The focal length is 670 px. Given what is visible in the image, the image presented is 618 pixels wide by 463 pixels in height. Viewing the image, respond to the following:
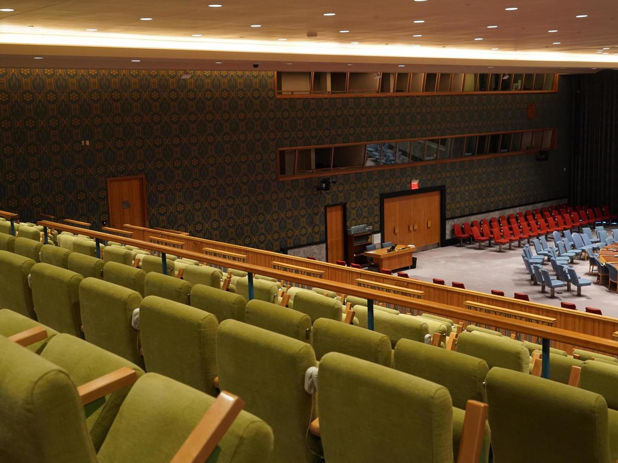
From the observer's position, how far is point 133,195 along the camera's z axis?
44.9 feet

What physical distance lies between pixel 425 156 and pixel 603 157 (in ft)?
25.6

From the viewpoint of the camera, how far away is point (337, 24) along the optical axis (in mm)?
9555

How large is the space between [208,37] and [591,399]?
31.9 ft

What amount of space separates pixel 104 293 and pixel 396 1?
5319 mm

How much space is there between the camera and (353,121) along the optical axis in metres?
17.3

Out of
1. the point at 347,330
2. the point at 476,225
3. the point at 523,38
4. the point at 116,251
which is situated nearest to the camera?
the point at 347,330

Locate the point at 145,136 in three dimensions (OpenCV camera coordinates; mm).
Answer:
(-3330, -1930, 13658)

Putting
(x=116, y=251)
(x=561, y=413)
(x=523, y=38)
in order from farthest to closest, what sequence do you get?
(x=523, y=38)
(x=116, y=251)
(x=561, y=413)

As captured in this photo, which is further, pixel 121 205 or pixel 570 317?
pixel 121 205

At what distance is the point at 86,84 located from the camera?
12.7 metres

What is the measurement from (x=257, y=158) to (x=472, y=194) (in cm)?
812

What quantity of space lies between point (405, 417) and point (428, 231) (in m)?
17.5

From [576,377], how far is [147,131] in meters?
11.6

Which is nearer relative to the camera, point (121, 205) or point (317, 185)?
point (121, 205)

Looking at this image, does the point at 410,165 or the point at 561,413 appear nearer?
the point at 561,413

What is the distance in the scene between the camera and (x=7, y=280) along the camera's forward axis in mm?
4555

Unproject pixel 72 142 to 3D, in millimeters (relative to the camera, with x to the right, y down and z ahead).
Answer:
(-4480, -1686, 12687)

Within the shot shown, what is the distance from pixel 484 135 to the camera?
20775 mm

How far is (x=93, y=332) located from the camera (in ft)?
12.9

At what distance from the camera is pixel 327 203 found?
17.0 m

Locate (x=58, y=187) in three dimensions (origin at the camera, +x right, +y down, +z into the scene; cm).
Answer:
(-471, -83, 1263)

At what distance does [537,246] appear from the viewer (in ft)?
55.8
